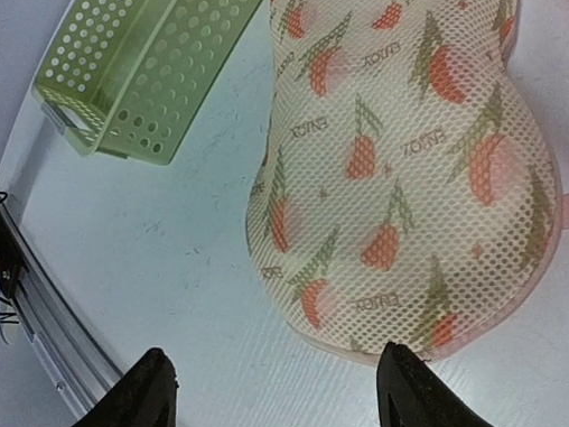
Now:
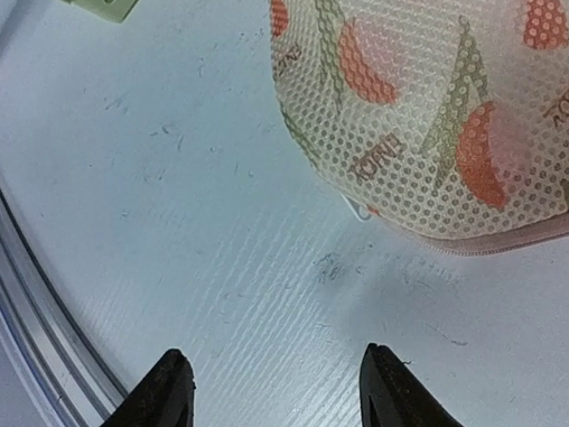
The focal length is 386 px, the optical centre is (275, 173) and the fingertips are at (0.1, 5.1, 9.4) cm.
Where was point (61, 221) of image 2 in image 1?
[119, 318]
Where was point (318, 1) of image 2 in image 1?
[277, 170]
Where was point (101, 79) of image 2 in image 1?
[139, 206]
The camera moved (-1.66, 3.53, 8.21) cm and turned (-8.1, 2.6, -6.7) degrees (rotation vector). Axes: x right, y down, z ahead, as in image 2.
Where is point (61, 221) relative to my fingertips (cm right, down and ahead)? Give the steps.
Match in image 1: (119, 318)
Lens distortion: too large to triangulate
Estimated depth ≈ 25.2 cm
Right of the camera ≈ -15.8 cm
Down from the camera ≈ 3.5 cm
From the fingertips = (right, down, depth) - fingertips = (-15.8, 3.5, 25.2) - (0.1, 5.1, 9.4) = (-15.9, -1.6, 15.8) cm
Would the fingertips close on that exact spot? no
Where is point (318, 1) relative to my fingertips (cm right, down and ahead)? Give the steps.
Match in image 1: (277, 170)
Lens distortion: too large to triangulate
Estimated depth ≈ 12.3 cm
Right of the camera ≈ 1.5 cm
Down from the camera ≈ -5.9 cm
From the fingertips = (right, down, depth) - fingertips = (1.5, -5.9, 12.3) - (0.1, 5.1, 9.4) = (1.4, -11.0, 2.9) cm
Would the fingertips close on that exact spot? no
